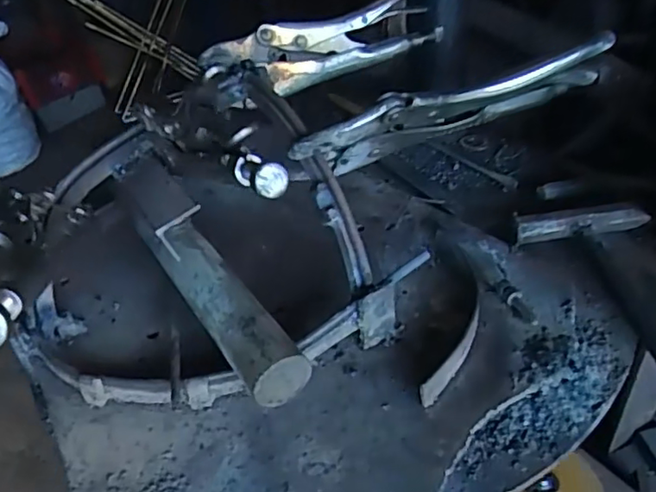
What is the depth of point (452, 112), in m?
0.338
